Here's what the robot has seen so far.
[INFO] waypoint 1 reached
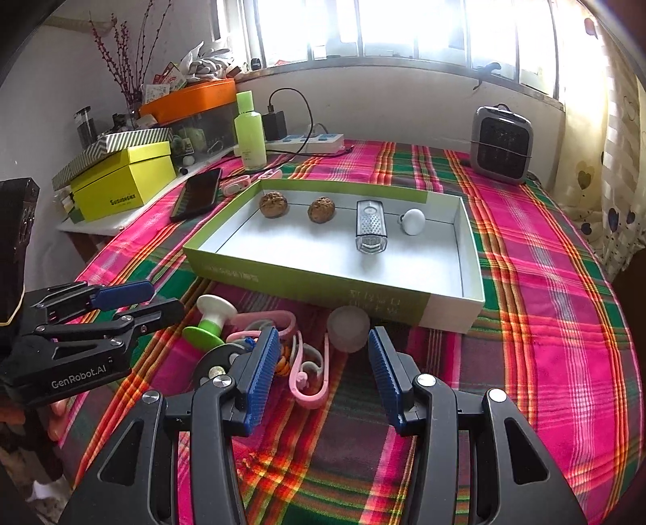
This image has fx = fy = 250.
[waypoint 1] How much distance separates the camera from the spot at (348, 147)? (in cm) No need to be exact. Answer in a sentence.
The camera is 49 cm from the spot at (348, 147).
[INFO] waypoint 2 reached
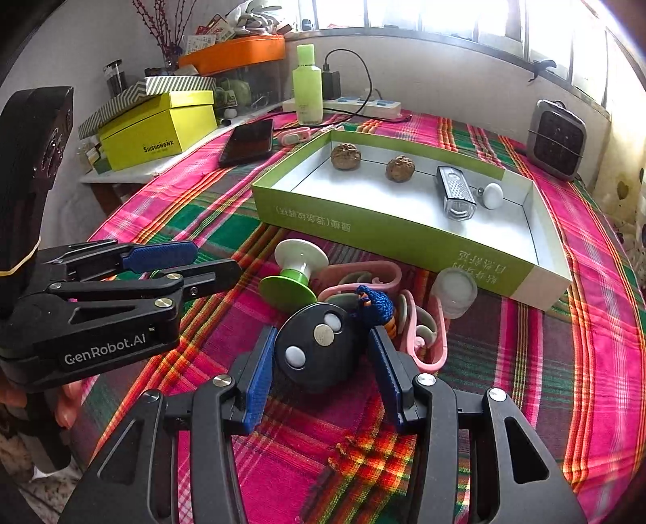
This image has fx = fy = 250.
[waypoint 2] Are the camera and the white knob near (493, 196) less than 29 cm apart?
yep
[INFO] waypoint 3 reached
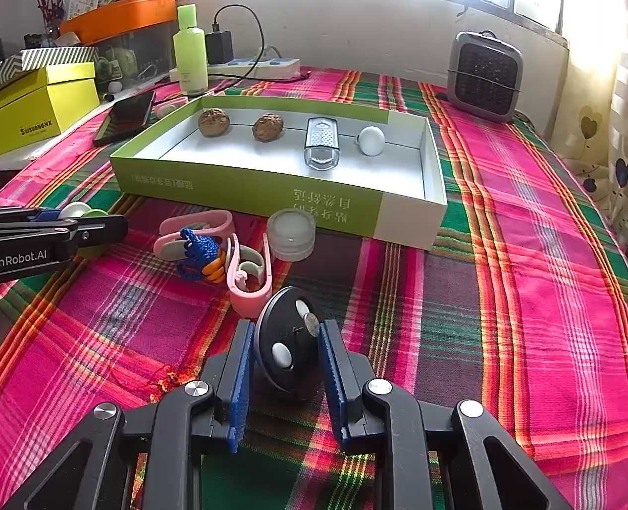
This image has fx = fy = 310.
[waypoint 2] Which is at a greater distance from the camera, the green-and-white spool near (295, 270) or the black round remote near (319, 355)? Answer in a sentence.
I think the green-and-white spool.
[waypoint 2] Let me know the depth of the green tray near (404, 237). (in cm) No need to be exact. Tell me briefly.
About 15 cm.
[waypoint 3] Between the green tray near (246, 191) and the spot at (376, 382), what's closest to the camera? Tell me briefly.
The spot at (376, 382), by the look of it.
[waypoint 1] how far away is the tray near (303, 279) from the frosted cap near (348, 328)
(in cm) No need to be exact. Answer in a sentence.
It's about 4 cm.
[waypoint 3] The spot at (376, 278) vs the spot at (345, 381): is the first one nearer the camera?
nope
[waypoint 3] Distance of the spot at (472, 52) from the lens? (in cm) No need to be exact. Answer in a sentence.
The depth is 33 cm.
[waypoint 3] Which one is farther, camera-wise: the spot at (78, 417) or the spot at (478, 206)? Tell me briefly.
the spot at (478, 206)
